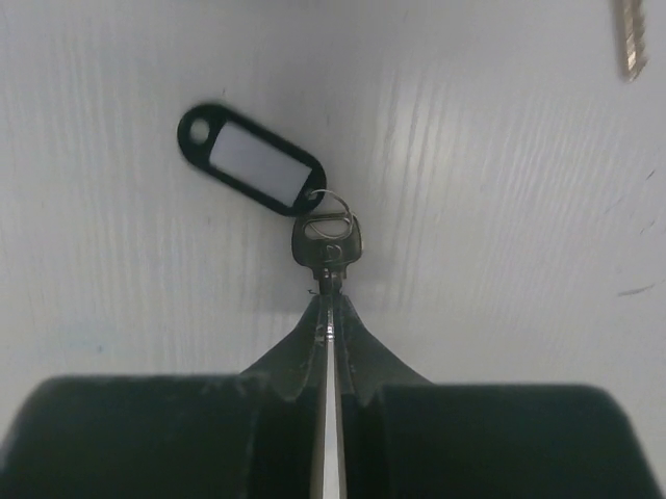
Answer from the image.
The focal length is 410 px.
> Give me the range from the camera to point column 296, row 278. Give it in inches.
5.8 inches.
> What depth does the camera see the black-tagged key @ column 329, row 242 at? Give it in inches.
5.4 inches.
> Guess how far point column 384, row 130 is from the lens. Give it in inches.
4.9 inches.
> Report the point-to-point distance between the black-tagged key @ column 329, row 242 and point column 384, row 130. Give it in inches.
1.6 inches.
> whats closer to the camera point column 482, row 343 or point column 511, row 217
Point column 511, row 217.
